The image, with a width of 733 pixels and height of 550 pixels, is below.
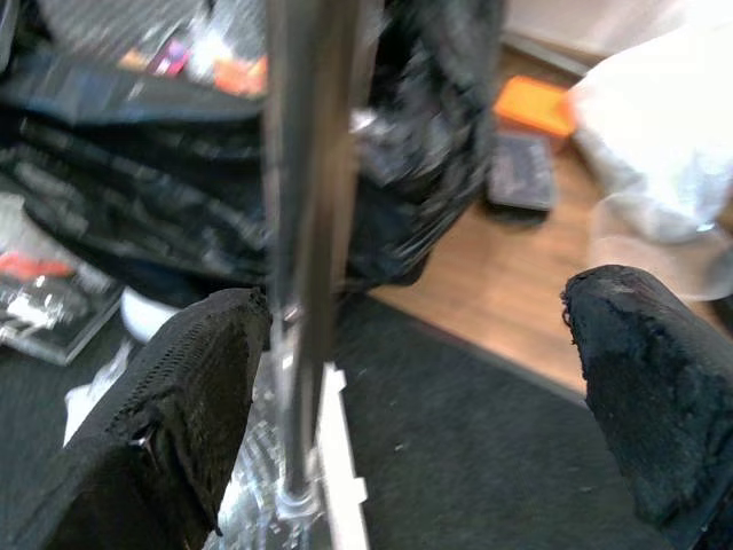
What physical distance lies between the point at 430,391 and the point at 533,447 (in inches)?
4.62

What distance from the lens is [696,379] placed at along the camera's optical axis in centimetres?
6.2

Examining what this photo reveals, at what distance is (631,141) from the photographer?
0.70m

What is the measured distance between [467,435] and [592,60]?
2.295 feet

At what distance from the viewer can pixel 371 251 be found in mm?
345

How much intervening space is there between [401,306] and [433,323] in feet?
0.15

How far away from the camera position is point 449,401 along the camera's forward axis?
1.651 feet

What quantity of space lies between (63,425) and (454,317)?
0.43 metres

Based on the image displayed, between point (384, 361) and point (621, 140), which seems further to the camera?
point (621, 140)

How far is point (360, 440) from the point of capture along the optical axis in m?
0.46

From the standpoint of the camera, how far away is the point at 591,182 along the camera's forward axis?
0.80 metres

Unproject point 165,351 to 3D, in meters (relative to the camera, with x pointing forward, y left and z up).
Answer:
(0.071, 0.031, -0.012)

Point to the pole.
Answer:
[302,229]

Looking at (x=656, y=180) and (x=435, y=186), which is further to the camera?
(x=656, y=180)

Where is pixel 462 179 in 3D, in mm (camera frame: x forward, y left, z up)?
(389, -79, 76)

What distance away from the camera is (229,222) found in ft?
1.16

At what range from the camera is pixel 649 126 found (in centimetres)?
68.2

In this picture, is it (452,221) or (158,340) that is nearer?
(158,340)
